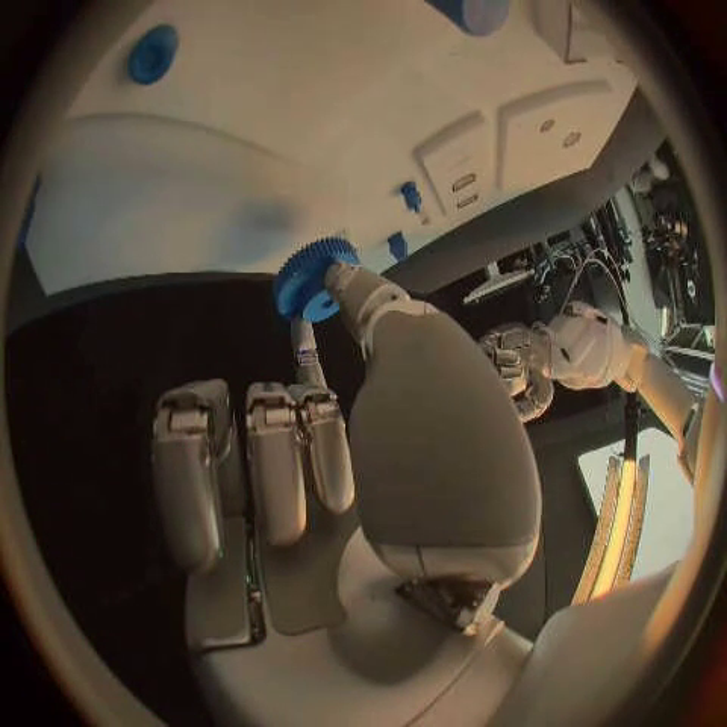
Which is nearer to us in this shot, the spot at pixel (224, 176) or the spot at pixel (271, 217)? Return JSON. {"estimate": "spot at pixel (224, 176)"}
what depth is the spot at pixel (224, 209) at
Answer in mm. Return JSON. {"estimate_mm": 96}
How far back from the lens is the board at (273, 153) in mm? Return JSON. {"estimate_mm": 79}
